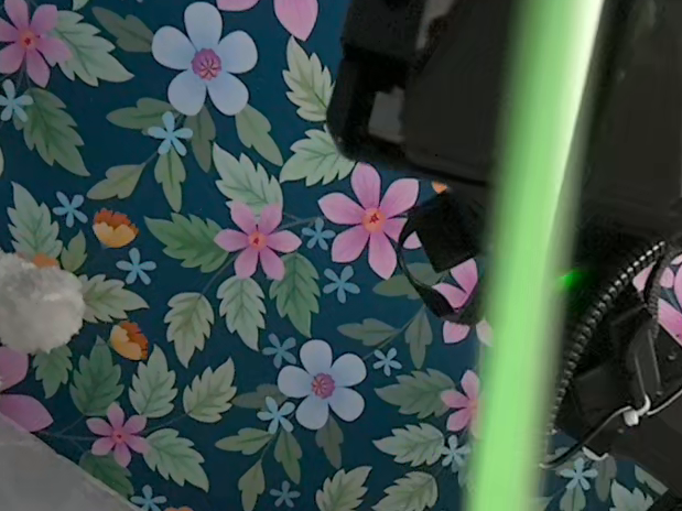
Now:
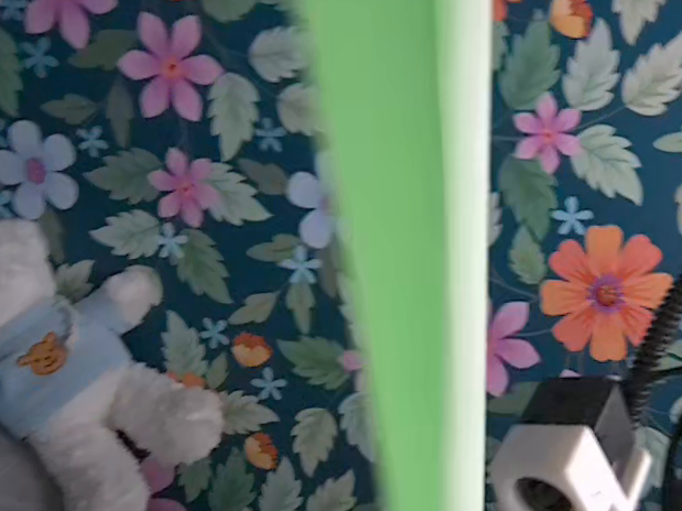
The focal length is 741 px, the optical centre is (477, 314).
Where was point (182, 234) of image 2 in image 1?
[26, 93]
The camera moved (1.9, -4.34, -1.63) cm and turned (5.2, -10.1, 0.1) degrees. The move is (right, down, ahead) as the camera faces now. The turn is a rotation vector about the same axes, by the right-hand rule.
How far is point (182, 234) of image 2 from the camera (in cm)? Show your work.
Match in image 1: (26, 93)
Lens distortion: small, but non-square pixels can throw off triangulation
Depth by eye ≈ 73.9 cm
